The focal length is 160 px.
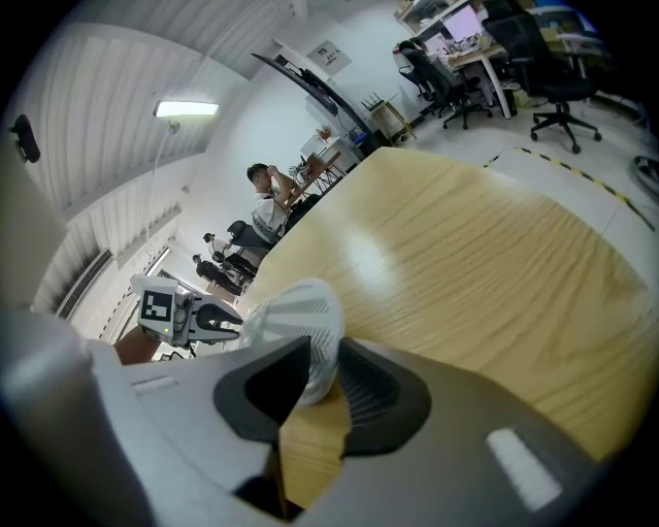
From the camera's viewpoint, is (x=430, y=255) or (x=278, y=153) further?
(x=278, y=153)

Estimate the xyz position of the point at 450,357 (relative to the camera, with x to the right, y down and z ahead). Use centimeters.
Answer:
(7.5, 5.9, 7.4)

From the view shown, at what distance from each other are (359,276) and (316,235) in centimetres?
19.9

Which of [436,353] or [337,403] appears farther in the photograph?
[337,403]

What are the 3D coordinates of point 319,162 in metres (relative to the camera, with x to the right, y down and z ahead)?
(-0.090, -0.895, 1.234)

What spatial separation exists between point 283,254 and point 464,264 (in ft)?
1.437

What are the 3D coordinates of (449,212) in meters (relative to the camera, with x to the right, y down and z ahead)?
(0.117, -0.049, 0.127)

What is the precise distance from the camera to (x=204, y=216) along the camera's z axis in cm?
334.3

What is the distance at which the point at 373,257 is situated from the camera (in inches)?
6.99

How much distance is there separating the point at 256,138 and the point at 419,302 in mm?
3626

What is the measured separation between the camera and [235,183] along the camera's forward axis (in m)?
2.884

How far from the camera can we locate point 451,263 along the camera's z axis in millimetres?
105

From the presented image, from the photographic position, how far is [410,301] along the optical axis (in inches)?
4.58

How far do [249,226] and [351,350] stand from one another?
2.193 metres

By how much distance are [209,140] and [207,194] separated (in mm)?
1254

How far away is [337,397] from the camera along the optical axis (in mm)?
110

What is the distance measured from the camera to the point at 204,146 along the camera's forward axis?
2333 millimetres

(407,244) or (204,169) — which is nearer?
(407,244)

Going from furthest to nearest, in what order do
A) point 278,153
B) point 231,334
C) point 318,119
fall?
point 278,153 > point 318,119 > point 231,334

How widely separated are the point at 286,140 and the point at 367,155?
1615 millimetres

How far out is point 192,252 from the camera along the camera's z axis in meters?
4.080

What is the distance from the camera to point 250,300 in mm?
458

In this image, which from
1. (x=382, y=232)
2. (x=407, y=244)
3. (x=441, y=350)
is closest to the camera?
(x=441, y=350)
